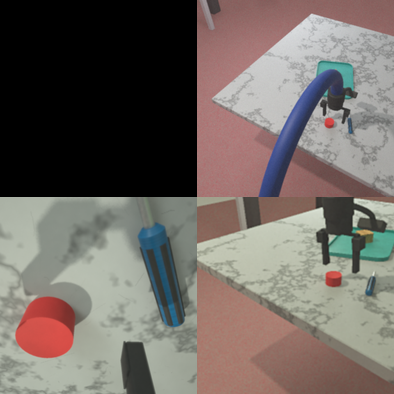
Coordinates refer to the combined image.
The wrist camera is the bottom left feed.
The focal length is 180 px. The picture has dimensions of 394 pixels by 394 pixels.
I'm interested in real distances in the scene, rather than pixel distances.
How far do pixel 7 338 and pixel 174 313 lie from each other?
13.7cm

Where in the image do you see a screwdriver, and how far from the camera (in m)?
(160, 266), 0.106 m

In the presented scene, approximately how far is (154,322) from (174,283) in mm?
48

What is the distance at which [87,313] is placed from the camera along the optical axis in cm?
14.2

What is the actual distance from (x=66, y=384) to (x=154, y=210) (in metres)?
0.182

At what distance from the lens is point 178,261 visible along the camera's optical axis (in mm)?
122

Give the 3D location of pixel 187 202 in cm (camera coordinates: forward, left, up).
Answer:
(10.3, -5.0, 5.3)

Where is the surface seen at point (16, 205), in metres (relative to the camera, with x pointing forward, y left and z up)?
(0.099, 0.046, 0.050)

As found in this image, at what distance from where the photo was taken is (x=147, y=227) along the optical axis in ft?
0.323

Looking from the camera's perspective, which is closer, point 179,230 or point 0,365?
point 179,230

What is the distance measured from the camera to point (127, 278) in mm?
127

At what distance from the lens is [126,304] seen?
0.455ft

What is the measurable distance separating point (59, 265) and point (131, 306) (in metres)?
0.062

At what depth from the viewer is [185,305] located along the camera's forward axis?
0.467 feet

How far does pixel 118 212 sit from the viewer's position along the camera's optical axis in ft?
0.340

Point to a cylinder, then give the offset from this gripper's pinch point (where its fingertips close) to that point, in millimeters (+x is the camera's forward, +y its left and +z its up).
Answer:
[47, 328], offset (14, 10, 10)

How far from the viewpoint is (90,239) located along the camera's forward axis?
0.111m

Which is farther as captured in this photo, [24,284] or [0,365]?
[0,365]

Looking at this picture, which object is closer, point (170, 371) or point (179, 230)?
point (179, 230)
